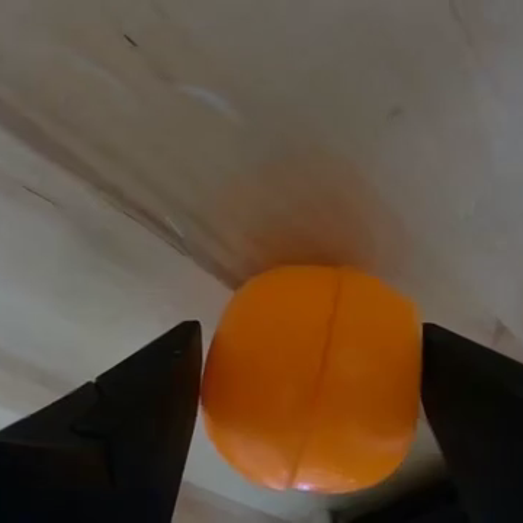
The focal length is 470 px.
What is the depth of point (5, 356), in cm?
14.6
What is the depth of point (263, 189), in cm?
11.3
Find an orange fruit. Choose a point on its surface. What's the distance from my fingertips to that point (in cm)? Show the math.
Where the fingertips would meet: at (310, 348), depth ≈ 11.0 cm
Orange fruit: at (313, 368), depth ≈ 9.4 cm
Forward = object depth − fingertip depth = 9.4 − 11.0 = -1.6 cm
Right of the fingertips ≈ -0.1 cm
Down from the fingertips ≈ 0.1 cm
Total distance = √(forward² + right² + down²) = √((-1.6)² + (-0.1)² + 0.1²) = 1.6 cm
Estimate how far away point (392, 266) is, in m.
0.13
